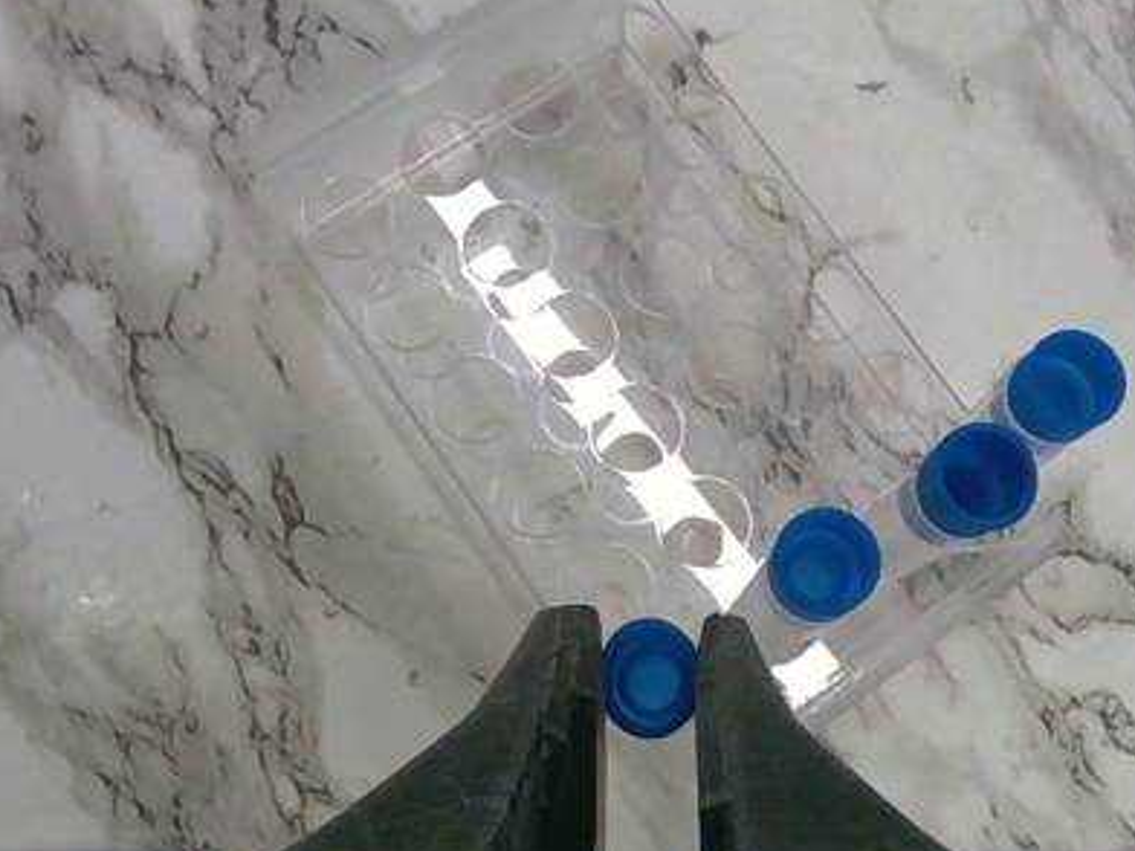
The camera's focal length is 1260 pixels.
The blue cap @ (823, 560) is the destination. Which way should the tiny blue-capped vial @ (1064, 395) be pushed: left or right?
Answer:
left
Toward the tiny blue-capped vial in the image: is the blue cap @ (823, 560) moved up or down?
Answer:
up
